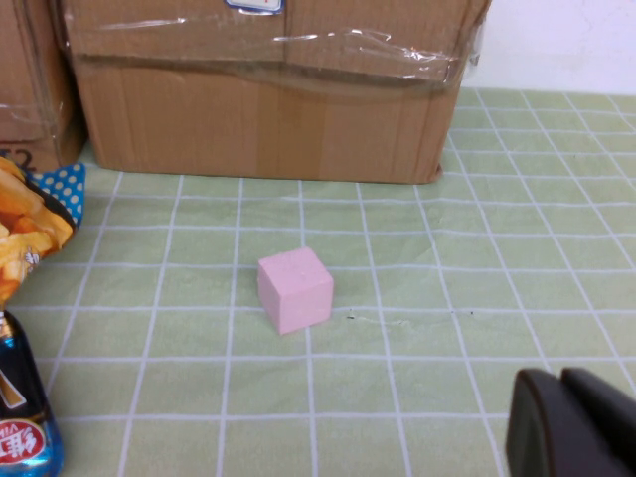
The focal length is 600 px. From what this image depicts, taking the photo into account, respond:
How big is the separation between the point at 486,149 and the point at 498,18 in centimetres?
15.1

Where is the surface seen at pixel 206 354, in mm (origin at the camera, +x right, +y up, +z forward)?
(-67, -62, 367)

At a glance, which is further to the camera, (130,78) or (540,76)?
(540,76)

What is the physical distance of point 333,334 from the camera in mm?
386

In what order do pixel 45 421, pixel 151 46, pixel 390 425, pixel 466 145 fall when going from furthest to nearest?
pixel 466 145, pixel 151 46, pixel 390 425, pixel 45 421

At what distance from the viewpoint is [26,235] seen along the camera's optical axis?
35.0 cm

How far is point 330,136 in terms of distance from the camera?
1.578 ft

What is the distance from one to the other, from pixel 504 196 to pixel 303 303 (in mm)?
238

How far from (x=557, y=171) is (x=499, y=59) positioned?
166mm

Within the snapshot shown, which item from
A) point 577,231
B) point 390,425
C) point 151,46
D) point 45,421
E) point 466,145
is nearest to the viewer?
point 45,421

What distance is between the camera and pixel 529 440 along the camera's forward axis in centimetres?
10.4

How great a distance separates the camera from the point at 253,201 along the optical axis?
1.590ft

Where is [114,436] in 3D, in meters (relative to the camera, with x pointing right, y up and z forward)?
(-0.107, -0.098, 0.322)

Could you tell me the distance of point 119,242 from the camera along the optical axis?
17.10 inches

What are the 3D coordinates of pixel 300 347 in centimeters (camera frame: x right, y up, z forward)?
(-1.0, -6.0, 37.6)

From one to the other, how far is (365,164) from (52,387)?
0.29 m

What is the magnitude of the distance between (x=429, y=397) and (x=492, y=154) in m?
0.29

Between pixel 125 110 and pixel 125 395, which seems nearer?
pixel 125 395

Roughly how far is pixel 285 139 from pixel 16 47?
19.6 cm

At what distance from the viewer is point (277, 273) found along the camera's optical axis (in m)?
0.37

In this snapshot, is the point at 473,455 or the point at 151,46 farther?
the point at 151,46

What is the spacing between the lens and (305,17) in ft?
1.32

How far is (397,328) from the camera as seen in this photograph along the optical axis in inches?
15.50
